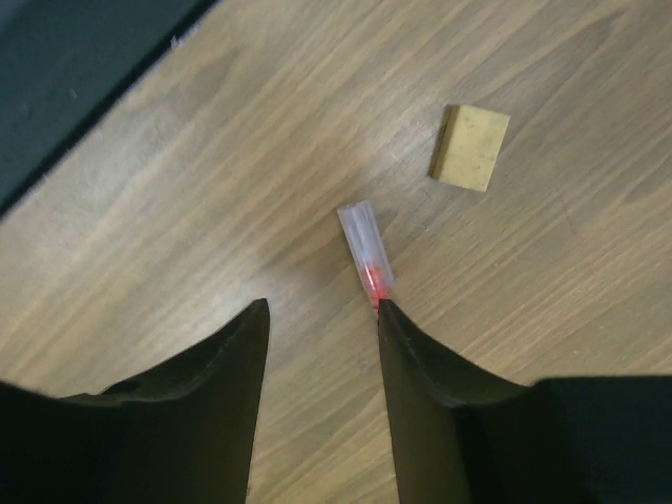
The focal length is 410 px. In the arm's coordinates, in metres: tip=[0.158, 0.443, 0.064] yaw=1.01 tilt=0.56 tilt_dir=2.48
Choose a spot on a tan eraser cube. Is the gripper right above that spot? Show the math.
Tan eraser cube: pixel (475, 130)
Where the gripper would land: (319, 264)
Error right in the image ≈ 0.065 m
Error up in the image ≈ 0.061 m
Image right, in the arm's axes = (cos(yaw), sin(yaw)) = (cos(1.01), sin(1.01)) = (0.532, 0.847)
Image up, in the arm's axes = (-sin(yaw), cos(yaw)) = (-0.847, 0.532)
Move = error right × image right + error up × image up = 0.065 × (0.532, 0.847) + 0.061 × (-0.847, 0.532) = (-0.017, 0.088) m
New position = tip + move = (0.158, 0.443) + (-0.017, 0.088) = (0.141, 0.531) m
Distance to move = √((-0.017)² + 0.088²) = 0.090 m
Lined up (within 0.02 m)? 0.090 ≥ 0.02, so no
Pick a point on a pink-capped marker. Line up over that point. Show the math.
Pink-capped marker: pixel (358, 219)
Where the gripper would land: (319, 264)
Error right in the image ≈ 0.018 m
Error up in the image ≈ 0.022 m
Image right, in the arm's axes = (cos(yaw), sin(yaw)) = (cos(1.01), sin(1.01)) = (0.532, 0.847)
Image up, in the arm's axes = (-sin(yaw), cos(yaw)) = (-0.847, 0.532)
Move = error right × image right + error up × image up = 0.018 × (0.532, 0.847) + 0.022 × (-0.847, 0.532) = (-0.009, 0.027) m
New position = tip + move = (0.158, 0.443) + (-0.009, 0.027) = (0.149, 0.470) m
Distance to move = √((-0.009)² + 0.027²) = 0.028 m
Lined up to begin with (within 0.02 m)? 0.028 ≥ 0.02, so no
